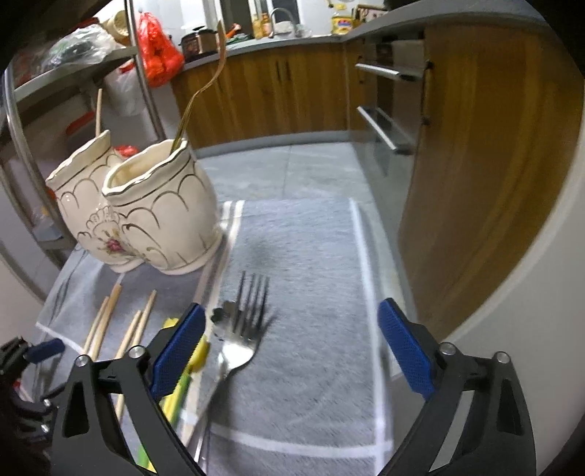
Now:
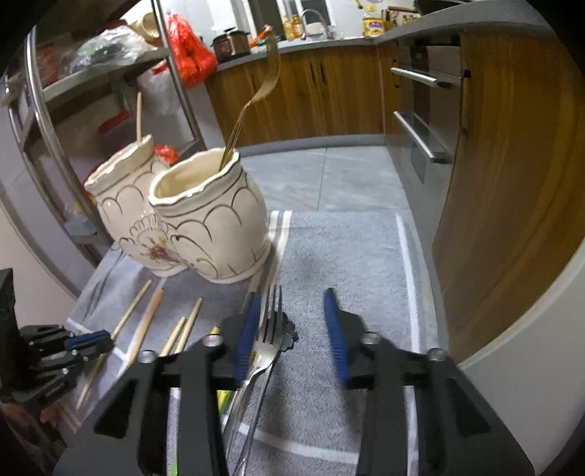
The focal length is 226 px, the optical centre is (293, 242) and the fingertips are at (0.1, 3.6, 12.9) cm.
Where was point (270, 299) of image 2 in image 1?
[220, 287]
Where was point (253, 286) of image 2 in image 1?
[205, 276]
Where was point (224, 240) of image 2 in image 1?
[172, 227]
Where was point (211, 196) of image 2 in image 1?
[158, 183]
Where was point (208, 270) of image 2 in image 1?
[159, 260]
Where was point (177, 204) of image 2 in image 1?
[126, 191]
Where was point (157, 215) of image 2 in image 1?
[110, 206]
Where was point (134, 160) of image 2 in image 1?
[91, 153]
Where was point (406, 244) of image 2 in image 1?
[359, 228]
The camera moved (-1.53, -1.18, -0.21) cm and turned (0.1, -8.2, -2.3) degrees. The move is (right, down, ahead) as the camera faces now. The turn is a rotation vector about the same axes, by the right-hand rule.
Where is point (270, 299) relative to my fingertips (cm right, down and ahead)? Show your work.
In image 1: (220, 287)
Lens distortion: too large to triangulate
Depth ≈ 17.9 cm
Right of the camera = (x − centre x) × depth / focal length = (270 − 293) × 17.9 / 226 = -1.8 cm
Down from the camera = (y − centre y) × depth / focal length = (299 − 242) × 17.9 / 226 = 4.5 cm
Offset = (right, down, depth) − fingertips = (-1.8, 4.5, 17.9) − (0.1, 3.6, 12.9) = (-1.9, 0.9, 5.0) cm
Is that point where the fingertips would close? no
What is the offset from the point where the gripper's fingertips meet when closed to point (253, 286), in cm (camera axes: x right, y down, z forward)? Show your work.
In image 1: (205, 276)
Lens distortion: too large to triangulate
Depth ≈ 19.2 cm
Right of the camera = (x − centre x) × depth / focal length = (253 − 293) × 19.2 / 226 = -3.4 cm
Down from the camera = (y − centre y) × depth / focal length = (286 − 242) × 19.2 / 226 = 3.7 cm
Offset = (right, down, depth) − fingertips = (-3.4, 3.7, 19.2) − (0.1, 3.6, 12.9) = (-3.5, 0.1, 6.3) cm
Is that point where the fingertips would close? no
